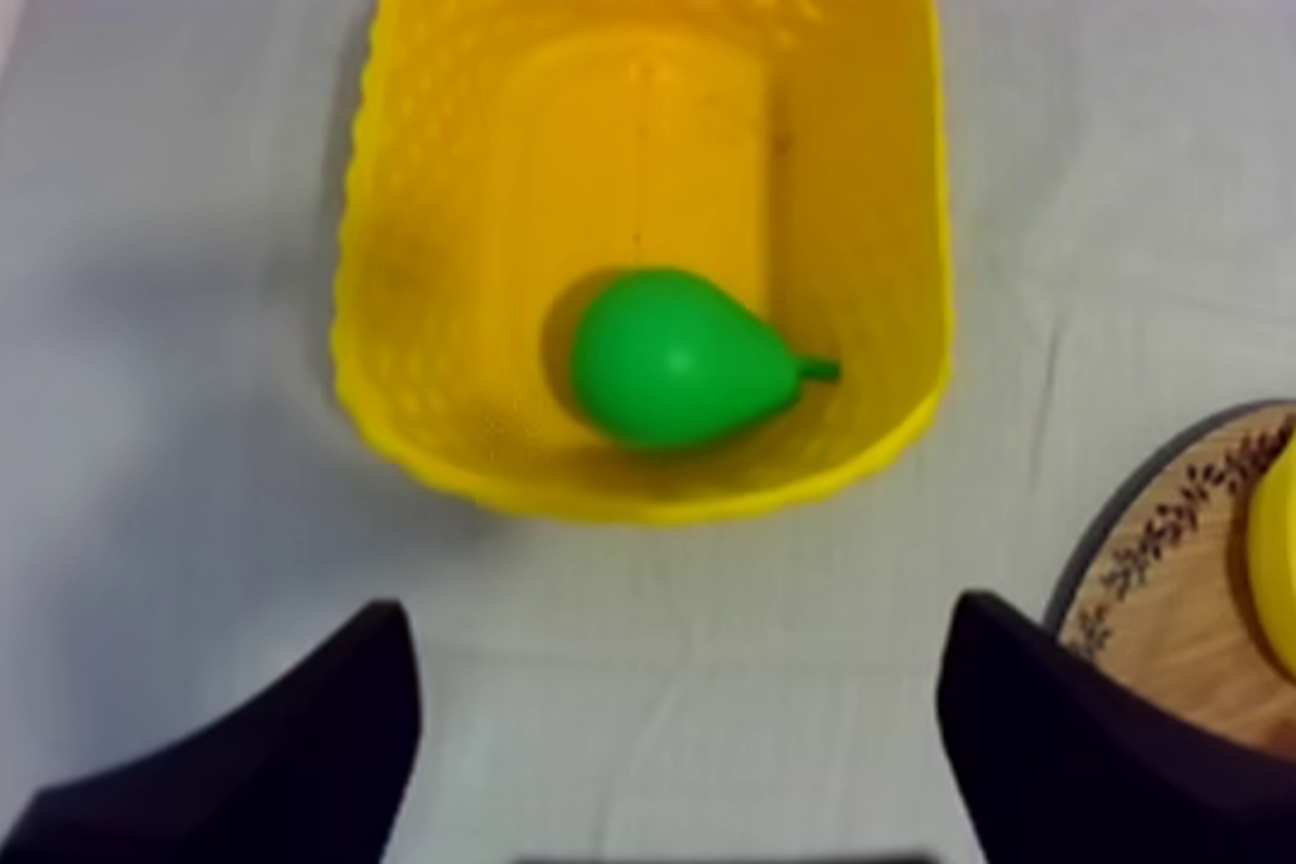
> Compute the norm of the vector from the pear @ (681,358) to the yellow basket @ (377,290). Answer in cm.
10.9cm
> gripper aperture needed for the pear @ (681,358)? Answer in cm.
7.7cm
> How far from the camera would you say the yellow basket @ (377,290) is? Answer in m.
0.283m
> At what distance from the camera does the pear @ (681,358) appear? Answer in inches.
13.0in
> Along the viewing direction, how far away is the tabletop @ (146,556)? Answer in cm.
37.1cm
